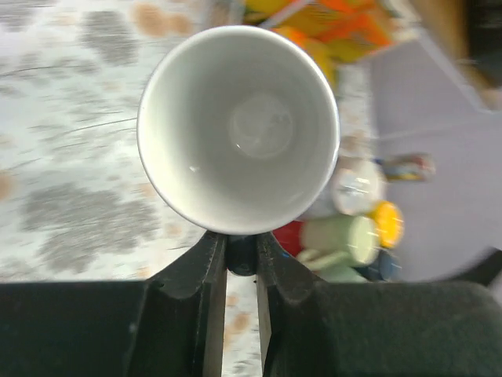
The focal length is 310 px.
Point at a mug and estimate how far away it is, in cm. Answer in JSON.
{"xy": [239, 129], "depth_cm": 14.9}
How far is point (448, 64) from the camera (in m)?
0.315
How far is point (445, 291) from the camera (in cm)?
3.3
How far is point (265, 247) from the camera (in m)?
0.106
